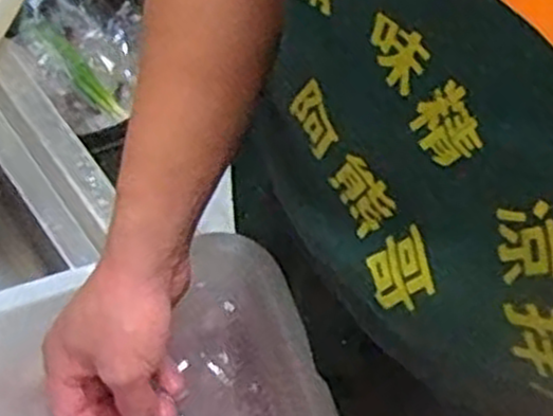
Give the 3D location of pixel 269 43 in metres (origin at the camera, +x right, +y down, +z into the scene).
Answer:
(-0.004, -0.091, 0.444)

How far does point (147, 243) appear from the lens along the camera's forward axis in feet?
1.63

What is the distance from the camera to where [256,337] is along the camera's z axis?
0.61m

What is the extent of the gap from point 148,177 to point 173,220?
33mm

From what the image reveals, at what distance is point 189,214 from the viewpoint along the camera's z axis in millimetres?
503

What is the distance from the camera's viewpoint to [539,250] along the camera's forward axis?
0.30 m

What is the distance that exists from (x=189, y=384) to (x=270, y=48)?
0.27 meters

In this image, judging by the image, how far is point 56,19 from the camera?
123.1 centimetres

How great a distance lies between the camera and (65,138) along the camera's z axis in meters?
0.71

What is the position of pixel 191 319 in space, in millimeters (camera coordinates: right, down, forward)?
(-65, 83, 632)

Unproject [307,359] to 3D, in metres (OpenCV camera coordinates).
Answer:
(0.022, 0.109, 0.617)

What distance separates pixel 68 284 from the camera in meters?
0.58

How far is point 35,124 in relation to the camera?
2.355 ft

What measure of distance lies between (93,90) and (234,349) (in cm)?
75.4

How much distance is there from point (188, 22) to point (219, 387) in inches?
10.98

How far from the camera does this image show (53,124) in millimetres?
722

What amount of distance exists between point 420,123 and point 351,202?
7.6 centimetres
